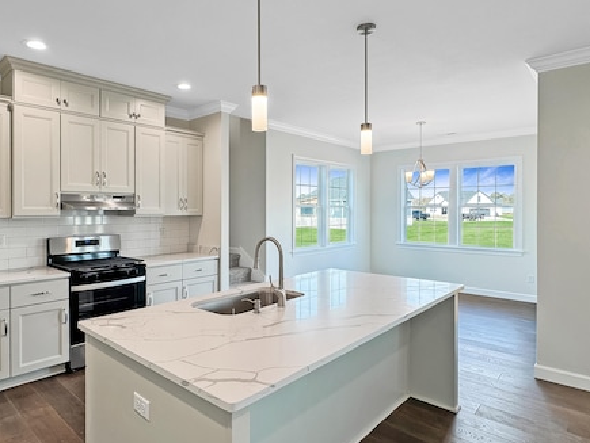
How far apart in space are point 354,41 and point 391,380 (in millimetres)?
2466

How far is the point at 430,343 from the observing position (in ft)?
10.0

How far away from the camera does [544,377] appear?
3529 mm

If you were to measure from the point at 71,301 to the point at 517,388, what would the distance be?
3.75 meters

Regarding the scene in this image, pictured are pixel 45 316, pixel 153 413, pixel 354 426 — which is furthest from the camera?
pixel 45 316

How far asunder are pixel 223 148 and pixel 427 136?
146 inches

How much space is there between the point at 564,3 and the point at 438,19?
69cm

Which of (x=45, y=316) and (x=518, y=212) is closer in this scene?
(x=45, y=316)

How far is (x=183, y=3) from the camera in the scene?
2499 mm

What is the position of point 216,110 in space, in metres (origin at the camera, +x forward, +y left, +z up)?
(4.70, 0.92, 1.26)

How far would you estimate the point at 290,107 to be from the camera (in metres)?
4.94

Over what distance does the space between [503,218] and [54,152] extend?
20.9 feet

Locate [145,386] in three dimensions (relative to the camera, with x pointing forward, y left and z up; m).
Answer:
(1.43, 0.56, -0.63)

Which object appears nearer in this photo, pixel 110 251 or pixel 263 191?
pixel 110 251

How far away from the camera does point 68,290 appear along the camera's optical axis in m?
3.21

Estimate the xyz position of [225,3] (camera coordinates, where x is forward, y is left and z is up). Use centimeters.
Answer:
(252, 43, 130)

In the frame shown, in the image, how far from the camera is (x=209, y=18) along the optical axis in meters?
2.69

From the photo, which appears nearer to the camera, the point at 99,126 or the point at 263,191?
the point at 99,126

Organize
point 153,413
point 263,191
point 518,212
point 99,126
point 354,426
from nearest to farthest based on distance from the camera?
point 153,413 → point 354,426 → point 99,126 → point 263,191 → point 518,212

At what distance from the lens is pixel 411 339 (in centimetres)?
314

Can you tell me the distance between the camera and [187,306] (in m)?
2.14

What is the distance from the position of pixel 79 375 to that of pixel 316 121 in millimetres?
4222

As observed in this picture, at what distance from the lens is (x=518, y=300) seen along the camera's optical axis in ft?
21.5
